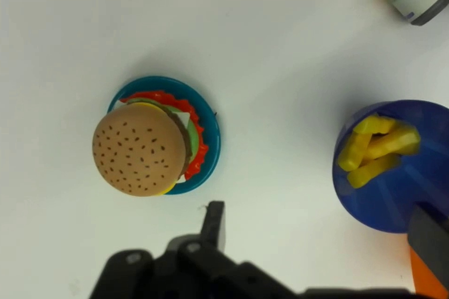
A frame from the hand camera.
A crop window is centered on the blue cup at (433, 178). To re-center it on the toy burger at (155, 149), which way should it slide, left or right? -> left
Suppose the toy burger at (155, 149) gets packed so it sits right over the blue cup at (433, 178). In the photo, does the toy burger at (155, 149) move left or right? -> right
